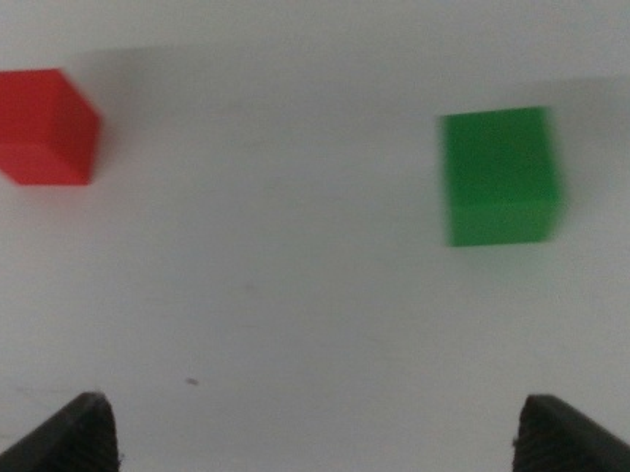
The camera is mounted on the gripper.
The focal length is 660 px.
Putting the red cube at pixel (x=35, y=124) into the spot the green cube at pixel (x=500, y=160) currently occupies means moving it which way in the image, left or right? Right.
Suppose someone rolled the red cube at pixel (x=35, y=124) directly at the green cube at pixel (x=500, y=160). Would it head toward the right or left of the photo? Right.
